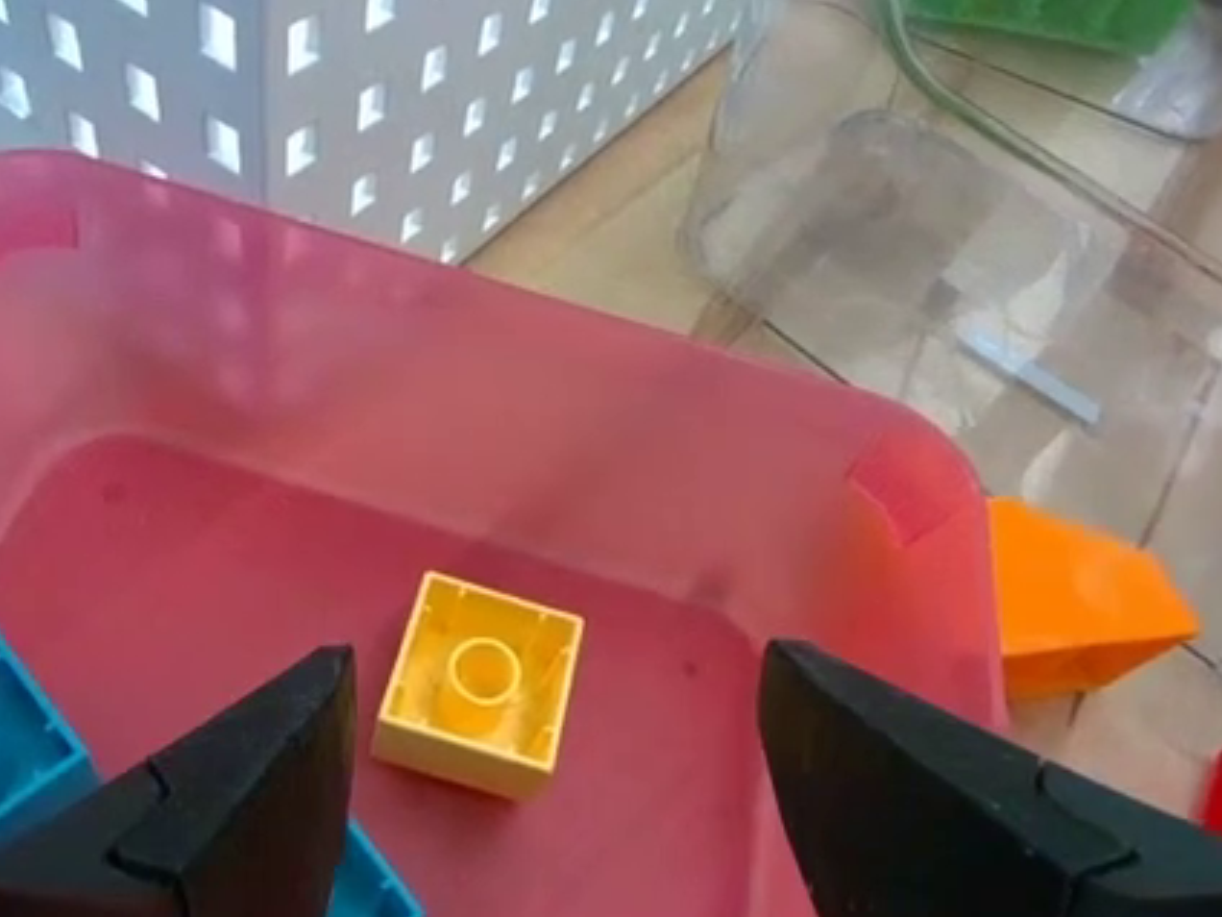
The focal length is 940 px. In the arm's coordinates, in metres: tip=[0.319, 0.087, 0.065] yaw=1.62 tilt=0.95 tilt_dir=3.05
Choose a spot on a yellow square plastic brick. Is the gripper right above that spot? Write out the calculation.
Yellow square plastic brick: pixel (476, 699)
Where the gripper would land: (458, 853)
Gap right in the image ≈ -0.001 m
Gap up in the image ≈ 0.020 m
Image right, in the arm's axes = (cos(yaw), sin(yaw)) = (cos(1.62), sin(1.62)) = (-0.049, 0.999)
Image up, in the arm's axes = (-sin(yaw), cos(yaw)) = (-0.999, -0.049)
Move = gap right * image right + gap up * image up = -0.001 * (-0.049, 0.999) + 0.020 * (-0.999, -0.049) = (-0.020, -0.002) m
Goal = tip + move = (0.319, 0.087) + (-0.020, -0.002) = (0.299, 0.085) m
Distance to move = sqrt((-0.020)^2 + (-0.002)^2) = 0.02010 m
Lined up (within 0.02 m)? 0.02010 >= 0.02, so no
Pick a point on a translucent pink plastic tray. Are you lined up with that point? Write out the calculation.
Translucent pink plastic tray: pixel (136, 422)
Where the gripper would land: (458, 853)
Gap right in the image ≈ -0.075 m
Gap up in the image ≈ 0.091 m
Image right, in the arm's axes = (cos(yaw), sin(yaw)) = (cos(1.62), sin(1.62)) = (-0.049, 0.999)
Image up, in the arm's axes = (-sin(yaw), cos(yaw)) = (-0.999, -0.049)
Move = gap right * image right + gap up * image up = -0.075 * (-0.049, 0.999) + 0.091 * (-0.999, -0.049) = (-0.087, -0.079) m
Goal = tip + move = (0.319, 0.087) + (-0.087, -0.079) = (0.232, 0.008) m
Distance to move = sqrt((-0.087)^2 + (-0.079)^2) = 0.118 m
Lined up (within 0.02 m)? 0.118 >= 0.02, so no
